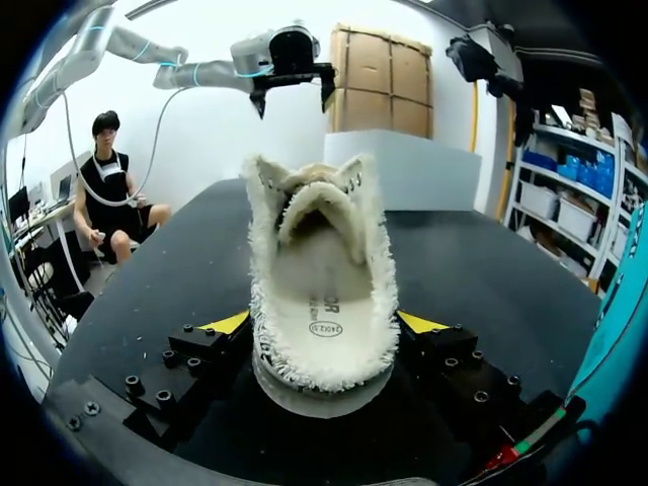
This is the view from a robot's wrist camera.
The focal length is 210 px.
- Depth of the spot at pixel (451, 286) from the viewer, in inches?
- ~6.9 in
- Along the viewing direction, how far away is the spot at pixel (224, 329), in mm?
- ~81 mm
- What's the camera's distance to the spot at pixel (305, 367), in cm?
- ~6.9 cm
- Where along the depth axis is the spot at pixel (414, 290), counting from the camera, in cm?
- ~17.1 cm
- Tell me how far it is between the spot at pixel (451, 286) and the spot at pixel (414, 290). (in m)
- ~0.042 m
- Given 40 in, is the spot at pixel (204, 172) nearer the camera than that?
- no
